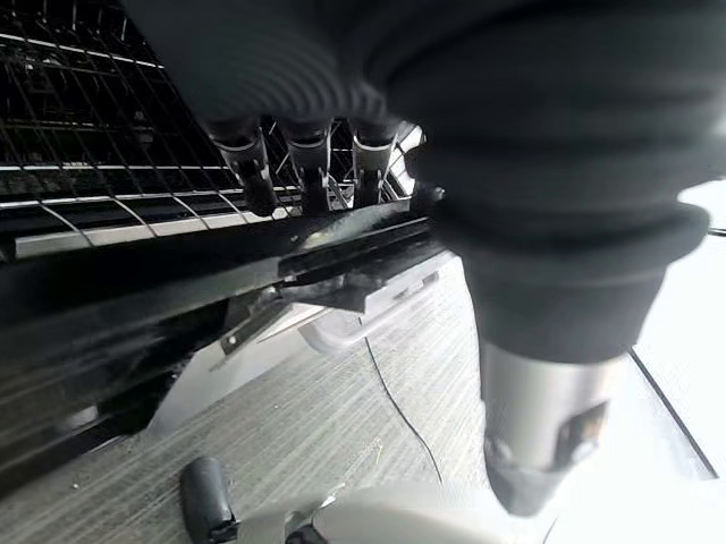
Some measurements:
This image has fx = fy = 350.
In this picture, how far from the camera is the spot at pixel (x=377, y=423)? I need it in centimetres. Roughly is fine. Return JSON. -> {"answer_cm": 89}
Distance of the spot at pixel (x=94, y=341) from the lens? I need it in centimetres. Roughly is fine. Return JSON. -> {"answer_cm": 8}
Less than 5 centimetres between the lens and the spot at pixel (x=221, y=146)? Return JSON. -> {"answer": false}
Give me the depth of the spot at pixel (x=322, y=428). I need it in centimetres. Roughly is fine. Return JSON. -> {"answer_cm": 78}
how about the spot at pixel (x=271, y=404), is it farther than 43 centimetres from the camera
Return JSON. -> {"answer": true}
